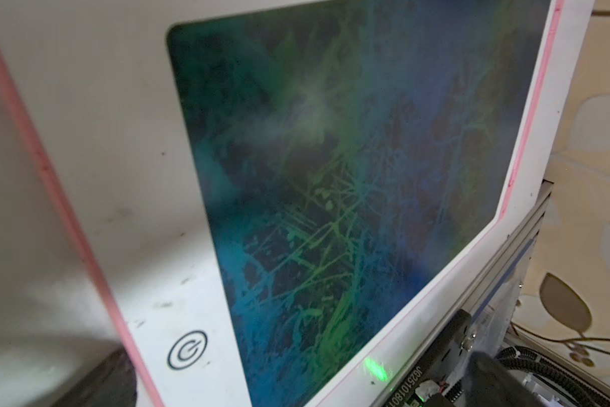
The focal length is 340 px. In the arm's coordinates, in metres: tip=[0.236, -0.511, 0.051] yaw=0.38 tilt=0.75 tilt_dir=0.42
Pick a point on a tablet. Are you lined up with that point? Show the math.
Tablet: pixel (275, 114)
Spot straight below the gripper: (236, 304)
Gap right in the picture: about 0.017 m
Gap up in the picture: about 0.061 m
Picture right, in the arm's axes = (cos(yaw), sin(yaw)) = (cos(0.38), sin(0.38)) = (0.929, 0.371)
Picture up, in the arm's axes = (-sin(yaw), cos(yaw)) = (-0.371, 0.929)
Move = gap right * picture right + gap up * picture up = 0.017 * (0.929, 0.371) + 0.061 * (-0.371, 0.929) = (-0.007, 0.063) m
Goal = tip + move = (0.236, -0.511) + (-0.007, 0.063) = (0.229, -0.448) m
Length of the move = sqrt((-0.007)^2 + 0.063^2) = 0.063 m
Lined up (within 0.02 m)? 0.063 >= 0.02, so no
